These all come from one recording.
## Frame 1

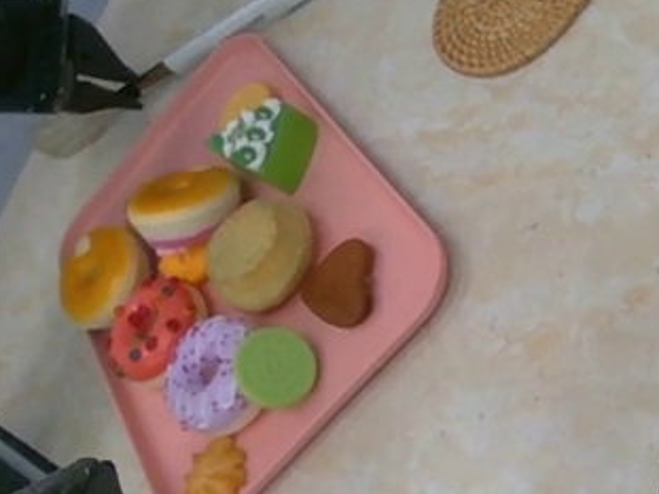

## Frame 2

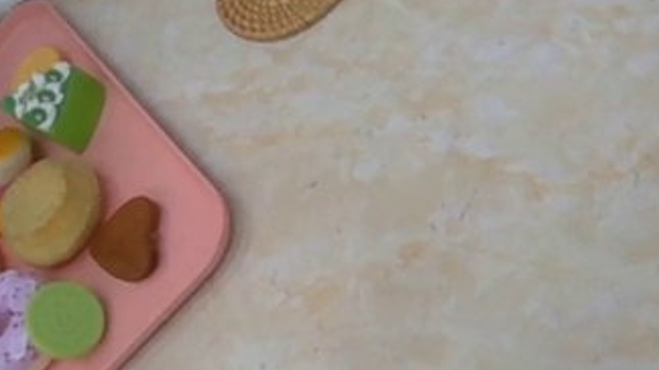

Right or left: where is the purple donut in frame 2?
left
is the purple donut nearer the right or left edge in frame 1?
left
